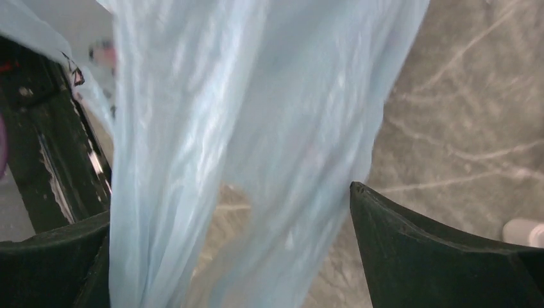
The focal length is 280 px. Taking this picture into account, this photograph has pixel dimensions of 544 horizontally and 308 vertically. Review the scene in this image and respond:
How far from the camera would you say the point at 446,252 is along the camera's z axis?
6.4cm

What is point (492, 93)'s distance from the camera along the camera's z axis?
12.59 inches

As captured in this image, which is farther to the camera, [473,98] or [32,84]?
[32,84]

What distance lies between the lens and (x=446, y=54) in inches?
13.01

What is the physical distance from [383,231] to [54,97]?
0.461 m

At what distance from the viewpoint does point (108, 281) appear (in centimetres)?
8.3

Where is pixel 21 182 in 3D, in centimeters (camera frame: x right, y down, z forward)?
(-34.6, 4.0, 37.3)

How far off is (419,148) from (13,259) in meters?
0.348

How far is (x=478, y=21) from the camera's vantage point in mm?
330

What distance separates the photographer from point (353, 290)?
31.6 cm

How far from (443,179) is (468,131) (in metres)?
0.064

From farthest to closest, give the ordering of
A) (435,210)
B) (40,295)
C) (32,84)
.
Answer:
1. (32,84)
2. (435,210)
3. (40,295)

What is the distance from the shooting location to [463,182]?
0.314m

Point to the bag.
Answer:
[256,129]

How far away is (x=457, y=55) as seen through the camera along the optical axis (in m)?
0.329

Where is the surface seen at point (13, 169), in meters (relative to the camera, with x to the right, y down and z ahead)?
(-0.361, 0.022, 0.377)

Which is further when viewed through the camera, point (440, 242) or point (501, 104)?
point (501, 104)
